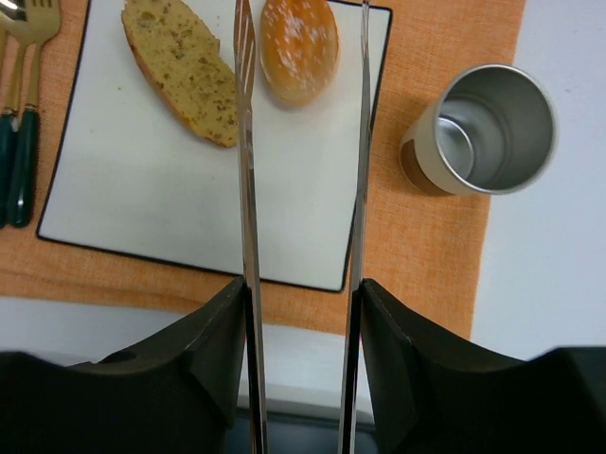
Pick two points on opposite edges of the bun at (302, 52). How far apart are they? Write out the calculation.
True size ~ 5.1 cm
Edge pixels: (260, 52), (338, 52)
Size in the image = 338 - 260 = 78 px
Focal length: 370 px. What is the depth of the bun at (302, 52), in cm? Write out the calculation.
Depth = focal length * true size / size in the image = 370 * 5.1 / 78 = 24.2 cm
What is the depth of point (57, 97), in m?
0.27
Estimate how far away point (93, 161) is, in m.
0.26
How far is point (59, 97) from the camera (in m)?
0.27
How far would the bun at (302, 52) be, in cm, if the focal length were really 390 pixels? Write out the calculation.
Depth = focal length * true size / size in the image = 390 * 5.1 / 78 = 25.5 cm
